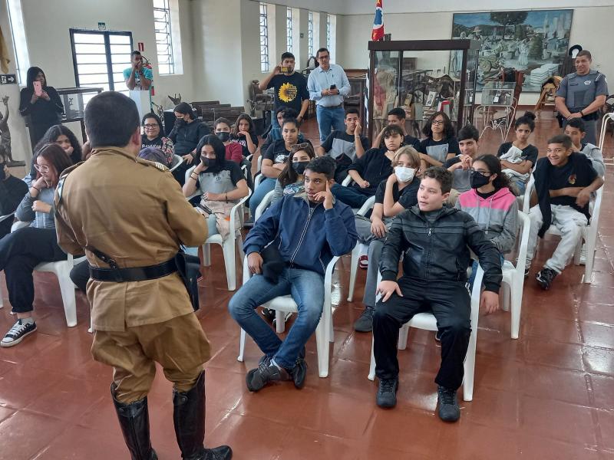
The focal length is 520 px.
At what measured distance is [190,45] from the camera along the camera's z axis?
38.4 ft

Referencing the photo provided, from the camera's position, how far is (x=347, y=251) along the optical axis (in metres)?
2.81

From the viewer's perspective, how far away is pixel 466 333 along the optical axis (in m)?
2.35

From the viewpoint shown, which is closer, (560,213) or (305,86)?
(560,213)

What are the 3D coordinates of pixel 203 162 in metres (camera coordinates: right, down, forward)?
(-0.77, -0.50, 3.93)

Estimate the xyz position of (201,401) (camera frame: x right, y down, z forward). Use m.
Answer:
(-0.40, 0.65, 1.98)

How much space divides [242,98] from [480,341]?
387 inches

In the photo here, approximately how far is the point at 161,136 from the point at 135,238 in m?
3.22

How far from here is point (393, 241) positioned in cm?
262

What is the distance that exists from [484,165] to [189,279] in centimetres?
192

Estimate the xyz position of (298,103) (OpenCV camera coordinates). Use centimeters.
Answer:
(-11, -156, 643)

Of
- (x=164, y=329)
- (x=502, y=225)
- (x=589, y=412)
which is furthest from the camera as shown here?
(x=502, y=225)

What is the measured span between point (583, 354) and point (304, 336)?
1.58 meters

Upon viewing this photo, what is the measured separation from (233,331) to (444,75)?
388 centimetres

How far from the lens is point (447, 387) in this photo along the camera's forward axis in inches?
94.5

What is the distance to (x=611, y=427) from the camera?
230cm

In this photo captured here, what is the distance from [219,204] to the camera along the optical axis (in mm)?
3916

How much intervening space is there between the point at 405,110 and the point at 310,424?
4.07m

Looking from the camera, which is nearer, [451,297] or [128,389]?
[128,389]

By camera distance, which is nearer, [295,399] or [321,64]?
[295,399]

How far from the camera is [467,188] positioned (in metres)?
3.99

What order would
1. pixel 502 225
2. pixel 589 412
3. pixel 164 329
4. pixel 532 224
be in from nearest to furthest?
pixel 164 329 < pixel 589 412 < pixel 502 225 < pixel 532 224

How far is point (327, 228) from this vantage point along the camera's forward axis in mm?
2779
